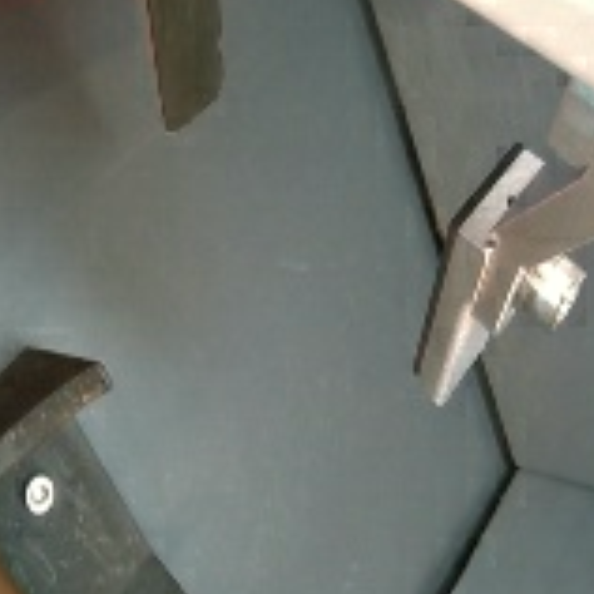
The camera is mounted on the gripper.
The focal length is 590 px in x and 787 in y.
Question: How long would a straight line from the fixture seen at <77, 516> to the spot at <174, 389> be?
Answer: Approximately 54 mm.

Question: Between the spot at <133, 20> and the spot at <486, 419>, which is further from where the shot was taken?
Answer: The spot at <486, 419>.

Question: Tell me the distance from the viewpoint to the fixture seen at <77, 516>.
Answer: Approximately 211 mm.

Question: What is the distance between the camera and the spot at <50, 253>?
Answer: Approximately 213 mm.

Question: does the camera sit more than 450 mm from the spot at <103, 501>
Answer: No.

